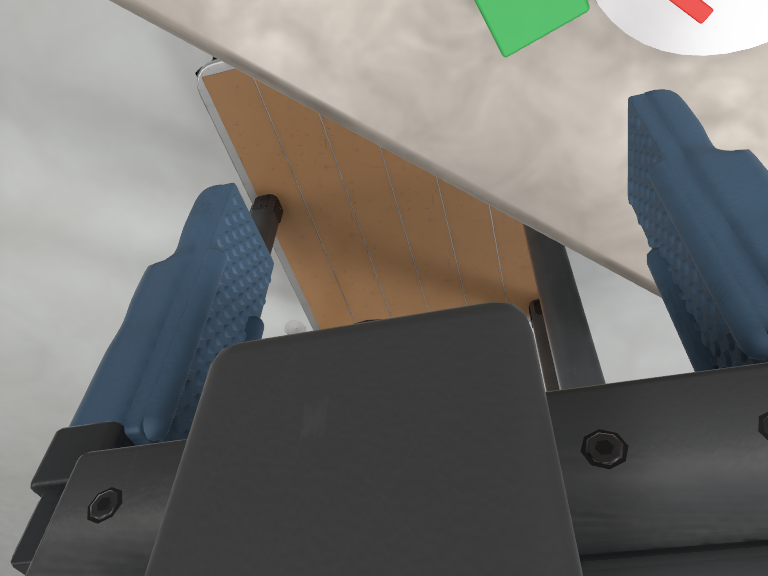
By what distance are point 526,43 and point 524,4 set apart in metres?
0.019

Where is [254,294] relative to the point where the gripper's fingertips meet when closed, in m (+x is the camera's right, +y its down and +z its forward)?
(-0.045, 0.027, 0.000)

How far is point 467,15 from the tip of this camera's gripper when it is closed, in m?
0.222

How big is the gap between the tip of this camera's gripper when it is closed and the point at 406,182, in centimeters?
106.6

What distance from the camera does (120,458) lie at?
0.272ft

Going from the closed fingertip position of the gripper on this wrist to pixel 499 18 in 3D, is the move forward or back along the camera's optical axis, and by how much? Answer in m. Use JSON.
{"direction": "forward", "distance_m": 0.138}

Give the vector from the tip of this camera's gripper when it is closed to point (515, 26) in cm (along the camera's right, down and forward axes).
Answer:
(5.2, -10.1, 14.1)

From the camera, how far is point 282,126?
1.133m

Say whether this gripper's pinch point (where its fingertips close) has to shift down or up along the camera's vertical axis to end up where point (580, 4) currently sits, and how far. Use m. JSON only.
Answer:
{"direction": "up", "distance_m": 0.108}

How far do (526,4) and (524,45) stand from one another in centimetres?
1.9

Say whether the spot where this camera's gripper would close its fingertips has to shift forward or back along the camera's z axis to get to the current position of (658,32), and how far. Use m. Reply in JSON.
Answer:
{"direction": "forward", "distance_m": 0.164}

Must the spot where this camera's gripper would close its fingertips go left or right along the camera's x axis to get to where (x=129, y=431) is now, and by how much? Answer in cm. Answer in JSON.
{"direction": "left", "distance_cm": 5.4}

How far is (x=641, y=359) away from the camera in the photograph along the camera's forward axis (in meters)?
1.740

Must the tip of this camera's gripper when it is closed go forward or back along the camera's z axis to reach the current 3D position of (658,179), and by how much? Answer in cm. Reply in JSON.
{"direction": "back", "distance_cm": 4.0}

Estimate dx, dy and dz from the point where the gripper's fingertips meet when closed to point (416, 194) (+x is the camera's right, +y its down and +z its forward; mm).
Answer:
(53, -161, 1067)

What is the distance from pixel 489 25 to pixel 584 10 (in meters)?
0.044

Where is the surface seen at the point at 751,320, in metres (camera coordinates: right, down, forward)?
(0.051, 0.005, 0.086)

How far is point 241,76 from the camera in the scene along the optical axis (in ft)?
3.514

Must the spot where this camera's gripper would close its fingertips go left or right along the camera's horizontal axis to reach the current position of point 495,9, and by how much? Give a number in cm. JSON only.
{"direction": "right", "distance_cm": 4.1}

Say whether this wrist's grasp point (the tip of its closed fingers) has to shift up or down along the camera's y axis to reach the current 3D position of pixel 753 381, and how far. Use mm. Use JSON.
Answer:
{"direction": "down", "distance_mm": 35}
